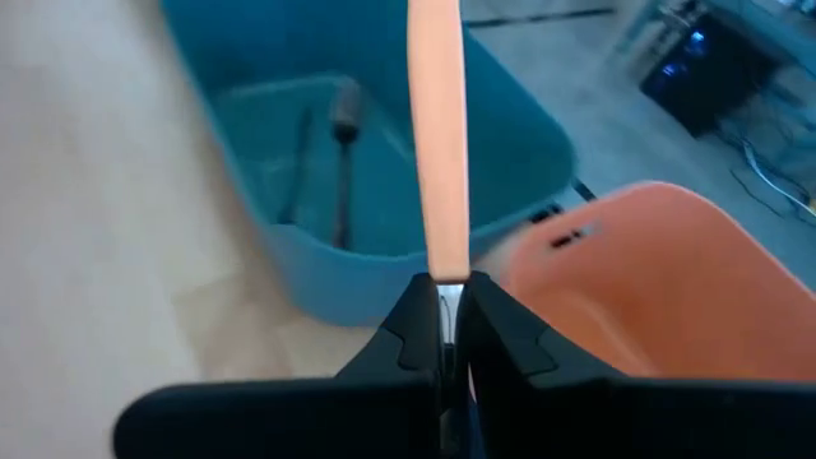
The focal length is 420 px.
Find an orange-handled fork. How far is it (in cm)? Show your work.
Location: (437, 140)
Endpoints: (418, 172), (467, 170)
Size in the image = √((467 − 418)² + (172 − 170)²) = 49 px
Actual size ≈ 1.1 cm
Distance from the camera = focal length × actual size / size in the image = 420 × 1.1 / 49 = 9.4 cm
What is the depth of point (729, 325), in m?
0.262
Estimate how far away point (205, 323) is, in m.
0.248
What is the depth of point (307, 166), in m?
0.335
